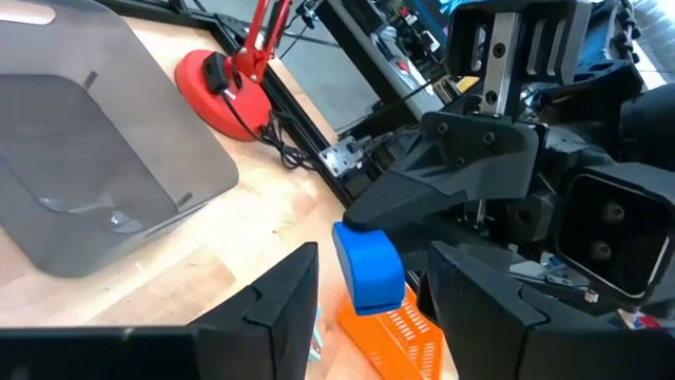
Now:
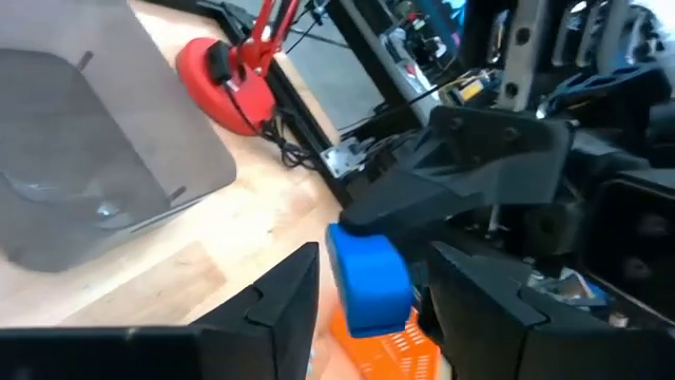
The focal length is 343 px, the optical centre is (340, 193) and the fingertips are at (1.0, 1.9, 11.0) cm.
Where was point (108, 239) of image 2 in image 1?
[124, 243]
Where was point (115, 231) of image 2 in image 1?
[131, 235]
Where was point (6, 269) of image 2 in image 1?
[34, 276]
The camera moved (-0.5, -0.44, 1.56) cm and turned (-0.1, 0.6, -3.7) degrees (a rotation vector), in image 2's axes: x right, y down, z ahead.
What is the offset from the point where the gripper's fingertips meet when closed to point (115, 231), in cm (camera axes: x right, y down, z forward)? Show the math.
Same point in image 1: (131, 235)
Lens distortion: small
With the camera's turn undone = (131, 235) rotated by (0.1, -0.6, 3.7) degrees = (124, 221)
Disparity in y = 221 − 231 = -10 px
Pixels from centre = 221 − 193 = 28 px
Depth = (focal length × move down − pixels from centre × move ahead) ÷ disparity = (343 × (-0.44) − 28 × 1.56) ÷ (-10) = (-150.92 − 43.68) ÷ (-10) = -194.6 ÷ (-10) = 19.5 cm
Right of the camera ≈ -13.0 cm
Down from the camera ≈ 2.2 cm
From the fingertips = (right, down, depth) − fingertips = (-13.0, 2.2, 19.5) − (1.0, 1.9, 11.0) = (-14.0, 0.3, 8.5) cm
Is that point where the fingertips would close? no
